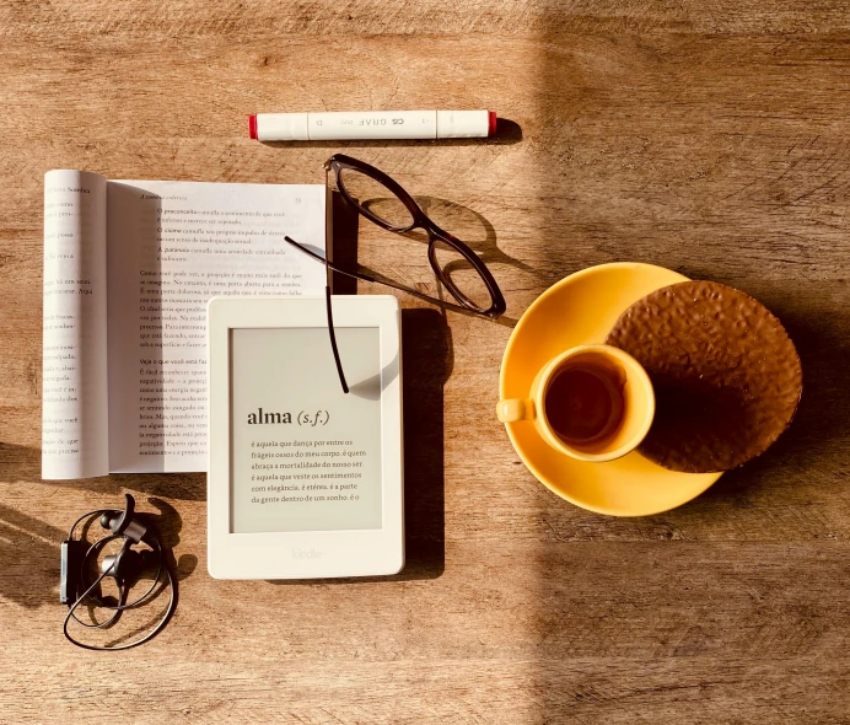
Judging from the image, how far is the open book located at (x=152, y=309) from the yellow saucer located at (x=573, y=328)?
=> ~0.250 m
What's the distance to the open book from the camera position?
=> ~0.489 m
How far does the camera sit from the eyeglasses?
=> ~0.496 m
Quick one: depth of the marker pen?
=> ~0.483 m
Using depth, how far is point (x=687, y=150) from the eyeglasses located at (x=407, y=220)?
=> ~0.176 m
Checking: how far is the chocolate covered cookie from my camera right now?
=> ~0.454 m
